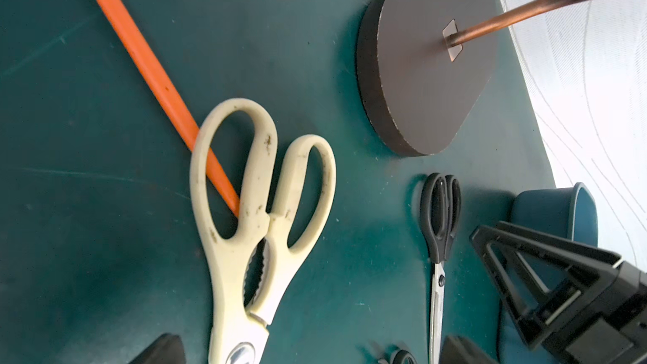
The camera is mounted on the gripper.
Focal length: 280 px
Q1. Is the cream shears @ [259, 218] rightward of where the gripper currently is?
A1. no

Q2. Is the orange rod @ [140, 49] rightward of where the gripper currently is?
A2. no

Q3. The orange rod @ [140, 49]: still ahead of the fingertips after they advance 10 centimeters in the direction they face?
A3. no

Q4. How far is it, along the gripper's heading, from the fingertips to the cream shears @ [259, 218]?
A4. 0.050 meters

